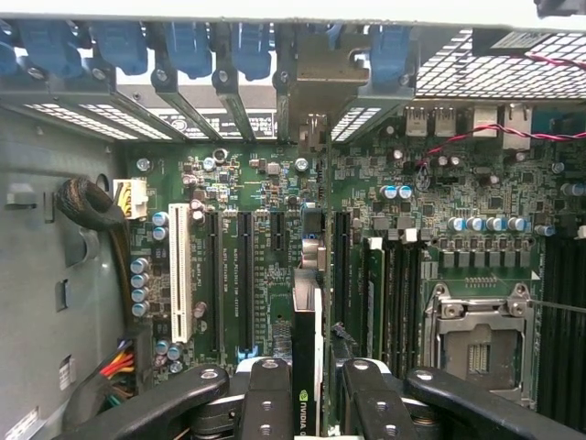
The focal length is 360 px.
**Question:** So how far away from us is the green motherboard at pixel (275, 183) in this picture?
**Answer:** About 23.1 cm

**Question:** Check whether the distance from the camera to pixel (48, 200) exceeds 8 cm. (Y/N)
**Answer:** Y

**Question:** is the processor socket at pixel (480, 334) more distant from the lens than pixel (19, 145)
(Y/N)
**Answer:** Y

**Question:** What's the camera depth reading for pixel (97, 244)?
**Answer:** About 20.0 cm

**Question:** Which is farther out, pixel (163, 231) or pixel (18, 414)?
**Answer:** Pixel (163, 231)

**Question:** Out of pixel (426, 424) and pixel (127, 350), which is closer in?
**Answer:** Pixel (426, 424)

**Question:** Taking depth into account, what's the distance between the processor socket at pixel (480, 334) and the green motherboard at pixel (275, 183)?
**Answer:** About 17.0 cm

